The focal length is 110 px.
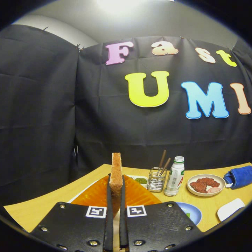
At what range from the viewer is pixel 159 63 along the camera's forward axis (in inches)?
27.45

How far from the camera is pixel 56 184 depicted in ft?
1.98

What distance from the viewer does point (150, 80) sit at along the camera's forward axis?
0.71 m

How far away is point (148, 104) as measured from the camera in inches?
28.04

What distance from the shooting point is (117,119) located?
75.7 cm

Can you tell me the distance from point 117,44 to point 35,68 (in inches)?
29.76

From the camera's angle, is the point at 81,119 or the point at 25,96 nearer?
the point at 25,96

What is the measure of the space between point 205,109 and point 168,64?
454 mm

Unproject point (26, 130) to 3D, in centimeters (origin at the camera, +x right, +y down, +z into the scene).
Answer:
(-57.8, 3.0, 46.3)

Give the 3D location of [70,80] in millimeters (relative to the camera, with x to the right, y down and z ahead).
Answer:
(-442, -426, 763)

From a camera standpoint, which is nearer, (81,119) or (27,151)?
(27,151)

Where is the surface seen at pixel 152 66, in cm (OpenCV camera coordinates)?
(20.6, -50.7, 71.0)

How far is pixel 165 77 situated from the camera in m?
0.69

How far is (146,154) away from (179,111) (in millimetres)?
382

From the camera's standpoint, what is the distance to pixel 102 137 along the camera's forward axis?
2.559 ft

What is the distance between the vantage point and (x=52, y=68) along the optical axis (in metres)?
0.59

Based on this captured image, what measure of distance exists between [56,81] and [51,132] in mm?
428

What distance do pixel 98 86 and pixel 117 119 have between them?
33.7 centimetres

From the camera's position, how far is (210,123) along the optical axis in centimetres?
60.1

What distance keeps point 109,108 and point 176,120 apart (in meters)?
0.46

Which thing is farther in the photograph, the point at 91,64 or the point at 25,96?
the point at 91,64
